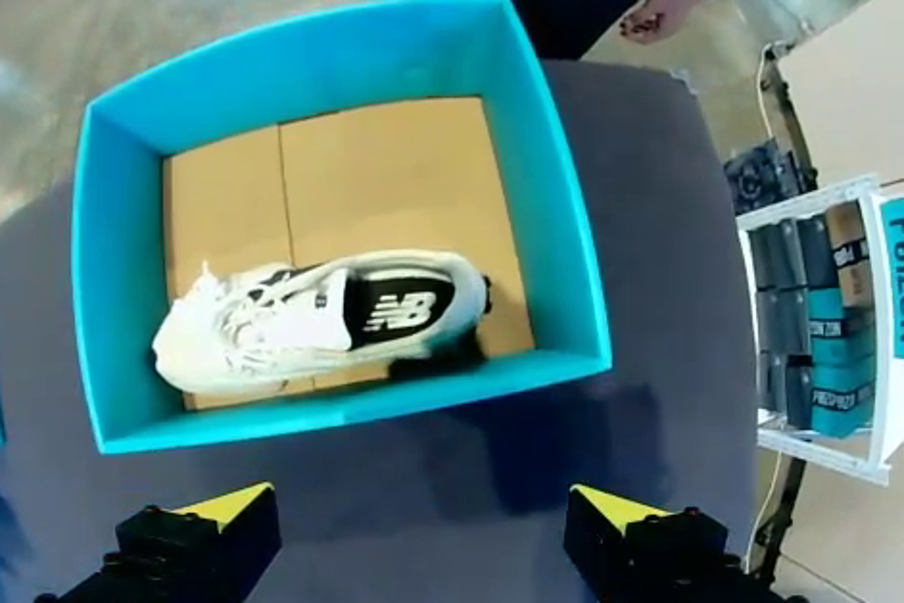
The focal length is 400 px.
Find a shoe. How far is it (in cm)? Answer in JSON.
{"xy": [267, 325], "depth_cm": 26.9}
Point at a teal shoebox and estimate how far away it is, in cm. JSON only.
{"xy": [421, 47], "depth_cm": 27.8}
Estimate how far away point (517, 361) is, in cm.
30.9
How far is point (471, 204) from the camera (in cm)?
36.8
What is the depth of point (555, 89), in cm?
37.1
